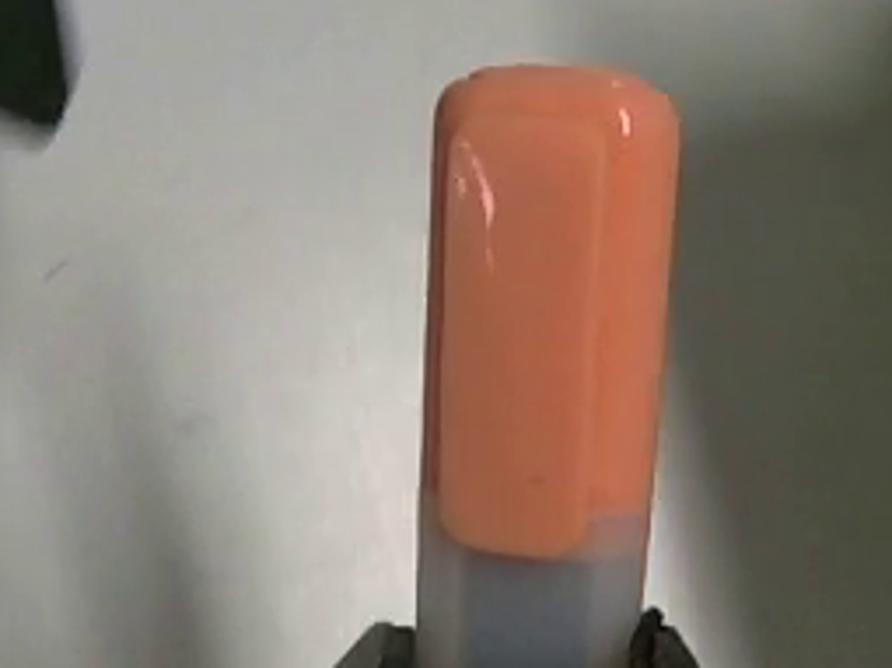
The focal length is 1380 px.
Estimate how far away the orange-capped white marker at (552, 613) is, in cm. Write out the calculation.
Actual size ≈ 2.2 cm
Edges: (417, 609), (638, 617)
Size in pixels = √((638 − 417)² + (617 − 609)²) = 221 px
Depth = focal length × actual size / size in pixels = 1380 × 2.2 / 221 = 13.7 cm
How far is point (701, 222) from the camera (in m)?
0.328
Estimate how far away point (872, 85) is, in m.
0.344
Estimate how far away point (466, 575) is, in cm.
13.4
